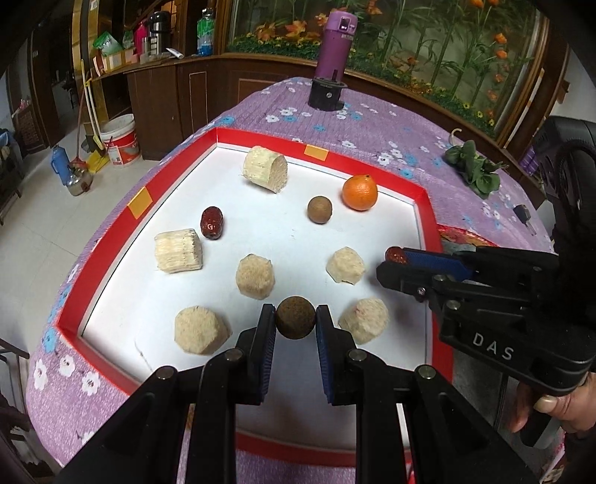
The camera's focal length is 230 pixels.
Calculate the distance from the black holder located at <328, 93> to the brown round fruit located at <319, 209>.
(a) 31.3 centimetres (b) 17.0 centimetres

(a) 31.3 centimetres

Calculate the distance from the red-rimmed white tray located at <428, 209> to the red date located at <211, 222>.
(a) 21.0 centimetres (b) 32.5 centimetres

(a) 21.0 centimetres

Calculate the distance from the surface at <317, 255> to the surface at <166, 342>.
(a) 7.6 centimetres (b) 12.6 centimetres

(b) 12.6 centimetres

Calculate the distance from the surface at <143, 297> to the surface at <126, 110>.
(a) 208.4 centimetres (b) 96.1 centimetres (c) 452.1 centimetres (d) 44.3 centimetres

(a) 208.4 centimetres

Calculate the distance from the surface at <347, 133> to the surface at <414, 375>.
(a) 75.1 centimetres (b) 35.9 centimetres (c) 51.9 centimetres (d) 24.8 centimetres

(b) 35.9 centimetres

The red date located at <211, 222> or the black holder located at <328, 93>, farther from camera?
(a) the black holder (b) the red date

(a) the black holder

